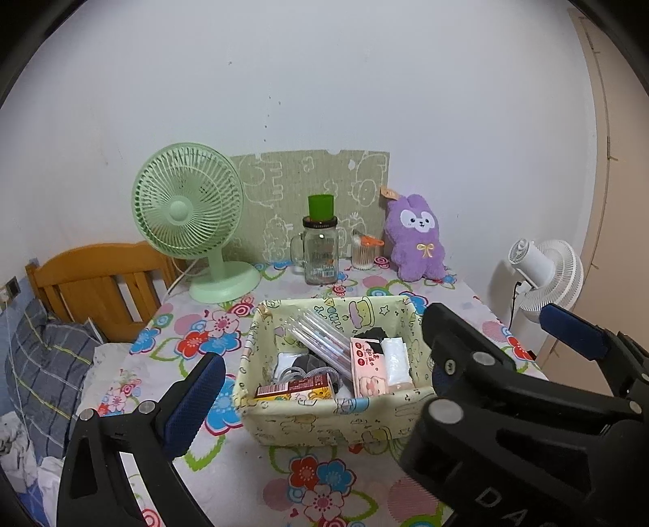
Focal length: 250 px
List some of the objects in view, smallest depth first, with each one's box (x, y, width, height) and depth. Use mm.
red and yellow box: [255, 373, 79, 28], 209 mm
pink tissue pack: [350, 338, 38, 59], 250 mm
grey cable: [279, 366, 62, 20], 263 mm
white plastic packet: [381, 337, 33, 55], 276 mm
green fan: [132, 143, 128, 161], 336 mm
glass mason jar mug: [290, 216, 49, 69], 500 mm
purple plush toy: [385, 194, 61, 88], 538 mm
cotton swab container: [352, 231, 32, 39], 571 mm

